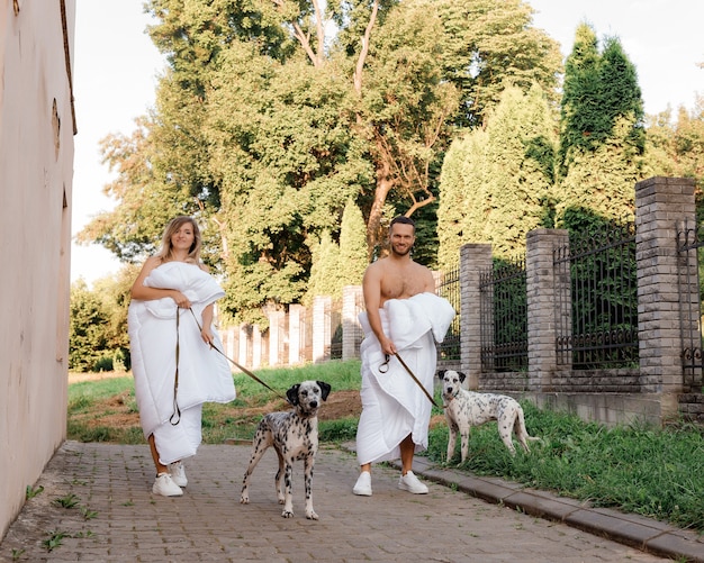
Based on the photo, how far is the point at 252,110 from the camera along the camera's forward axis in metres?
33.6

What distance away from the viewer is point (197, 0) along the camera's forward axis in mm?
36375

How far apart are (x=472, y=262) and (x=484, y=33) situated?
2734 cm

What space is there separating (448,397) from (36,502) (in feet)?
13.0

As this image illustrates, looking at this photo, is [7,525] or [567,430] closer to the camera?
[7,525]

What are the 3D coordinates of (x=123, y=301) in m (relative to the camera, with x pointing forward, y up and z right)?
(49.28, -1.16, -13.08)

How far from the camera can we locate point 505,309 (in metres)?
15.1

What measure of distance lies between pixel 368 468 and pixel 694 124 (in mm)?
37417

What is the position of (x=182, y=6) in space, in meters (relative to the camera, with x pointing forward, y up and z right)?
(38.78, 12.40, -7.61)

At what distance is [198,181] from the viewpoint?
39.2 m

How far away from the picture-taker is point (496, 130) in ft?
82.5

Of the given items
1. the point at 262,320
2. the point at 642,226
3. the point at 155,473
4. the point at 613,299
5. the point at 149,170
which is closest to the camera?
the point at 155,473

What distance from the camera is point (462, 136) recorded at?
130ft

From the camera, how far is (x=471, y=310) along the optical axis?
16.1m

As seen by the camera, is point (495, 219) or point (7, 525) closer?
point (7, 525)

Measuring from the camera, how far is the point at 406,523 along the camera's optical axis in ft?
19.2

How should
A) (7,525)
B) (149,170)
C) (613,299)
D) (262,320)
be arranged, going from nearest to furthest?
(7,525) → (613,299) → (262,320) → (149,170)

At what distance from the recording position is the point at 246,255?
34.6 metres

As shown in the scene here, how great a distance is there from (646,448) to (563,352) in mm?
4787

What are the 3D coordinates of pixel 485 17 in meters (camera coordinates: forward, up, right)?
(40.66, 12.47, 6.29)

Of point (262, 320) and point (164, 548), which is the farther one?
point (262, 320)

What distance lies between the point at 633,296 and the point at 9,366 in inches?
378

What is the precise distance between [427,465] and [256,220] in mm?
25013
